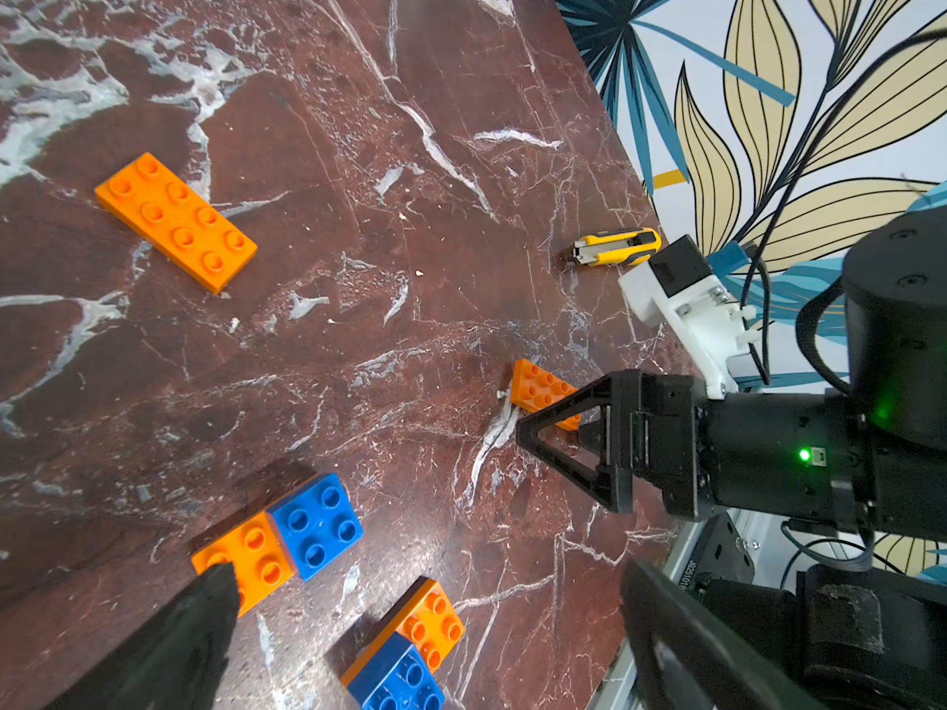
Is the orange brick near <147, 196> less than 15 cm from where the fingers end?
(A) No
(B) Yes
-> (A)
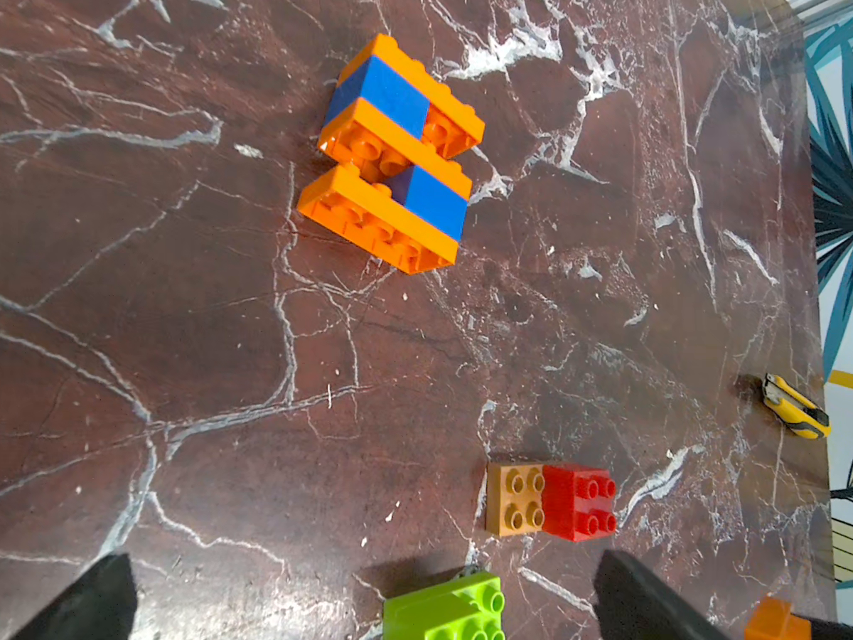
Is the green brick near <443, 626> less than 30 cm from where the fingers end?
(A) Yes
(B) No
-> (A)
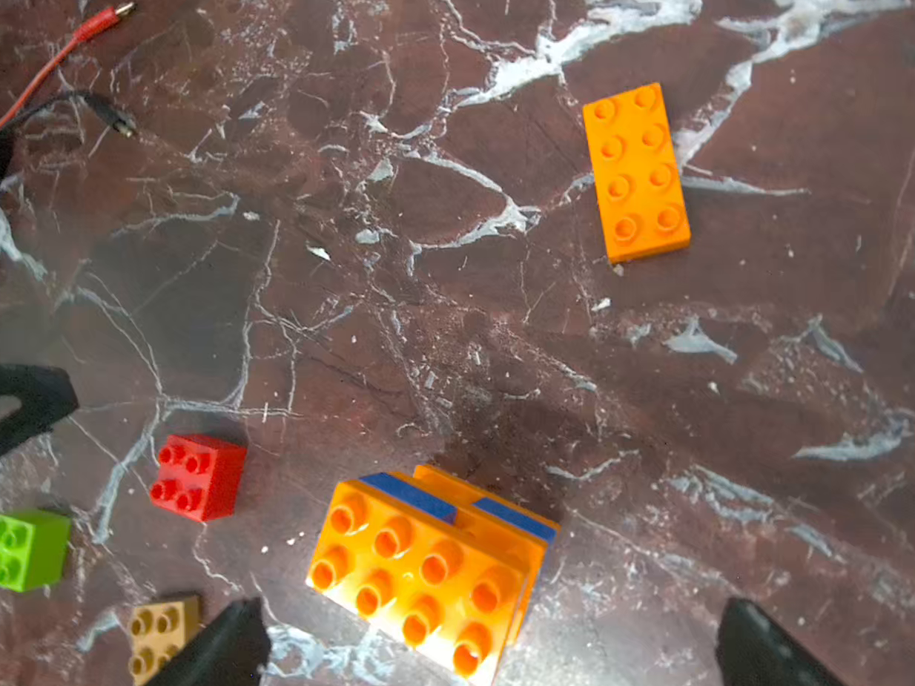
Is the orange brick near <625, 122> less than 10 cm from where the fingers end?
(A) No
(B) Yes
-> (A)
